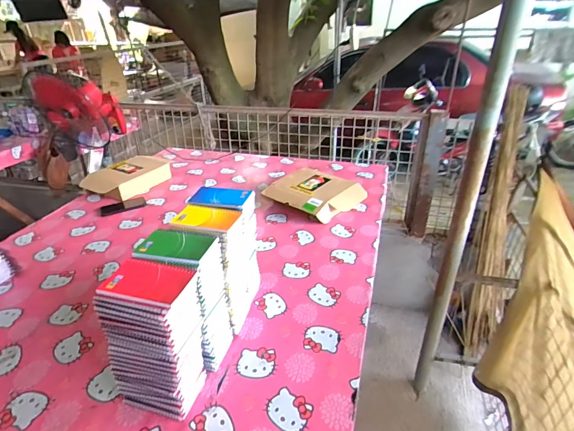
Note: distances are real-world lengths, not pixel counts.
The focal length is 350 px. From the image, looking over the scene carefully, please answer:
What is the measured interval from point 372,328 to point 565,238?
1.111m

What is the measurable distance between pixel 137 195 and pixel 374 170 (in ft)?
3.620

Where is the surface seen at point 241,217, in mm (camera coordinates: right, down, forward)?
(-99, 5, 755)

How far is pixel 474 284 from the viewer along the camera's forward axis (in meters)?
1.683

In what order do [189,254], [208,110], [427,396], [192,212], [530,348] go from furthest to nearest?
[208,110] → [427,396] → [530,348] → [192,212] → [189,254]

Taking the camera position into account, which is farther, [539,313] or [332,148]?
[332,148]

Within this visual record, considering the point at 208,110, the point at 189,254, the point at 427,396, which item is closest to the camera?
the point at 189,254

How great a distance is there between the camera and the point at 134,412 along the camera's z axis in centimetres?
66.5

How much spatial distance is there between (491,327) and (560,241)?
77.5 centimetres

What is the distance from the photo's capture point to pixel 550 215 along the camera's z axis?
4.234 ft

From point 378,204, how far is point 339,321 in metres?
0.642

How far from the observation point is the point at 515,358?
4.740ft

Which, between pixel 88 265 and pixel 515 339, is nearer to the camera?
pixel 88 265

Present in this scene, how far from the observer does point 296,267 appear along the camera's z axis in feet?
3.429

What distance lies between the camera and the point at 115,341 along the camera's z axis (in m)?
0.587

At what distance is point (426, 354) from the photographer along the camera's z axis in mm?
1654

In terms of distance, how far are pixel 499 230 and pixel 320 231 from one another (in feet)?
3.133

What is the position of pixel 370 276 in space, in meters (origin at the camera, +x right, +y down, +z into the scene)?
(0.237, 0.175, 0.991)

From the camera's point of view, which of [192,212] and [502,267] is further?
[502,267]

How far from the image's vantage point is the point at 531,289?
136.1 centimetres

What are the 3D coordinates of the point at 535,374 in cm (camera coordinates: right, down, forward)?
(93.3, 59.7, 130.5)

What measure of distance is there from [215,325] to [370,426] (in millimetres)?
1201

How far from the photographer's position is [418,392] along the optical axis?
1.707 metres
